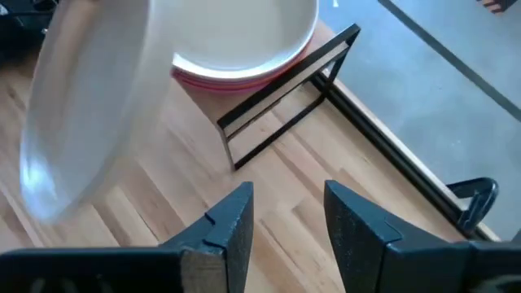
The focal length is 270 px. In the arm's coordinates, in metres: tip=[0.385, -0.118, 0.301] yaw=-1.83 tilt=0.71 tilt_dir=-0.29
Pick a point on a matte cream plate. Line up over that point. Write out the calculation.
Matte cream plate: pixel (241, 37)
Where the gripper would land: (267, 229)
Gap right in the picture: about -0.036 m
Gap up in the picture: about 0.196 m
Picture right, in the arm's axes = (cos(yaw), sin(yaw)) = (cos(-1.83), sin(-1.83)) = (-0.256, -0.967)
Picture up, in the arm's axes = (-sin(yaw), cos(yaw)) = (0.967, -0.256)
Move = gap right * picture right + gap up * picture up = -0.036 * (-0.256, -0.967) + 0.196 * (0.967, -0.256) = (0.199, -0.015) m
Target = tip + move = (0.385, -0.118) + (0.199, -0.015) = (0.584, -0.133) m
Length of the move = sqrt(0.199^2 + (-0.015)^2) = 0.200 m
Lined up before moving (within 0.02 m)? 0.200 >= 0.02, so no
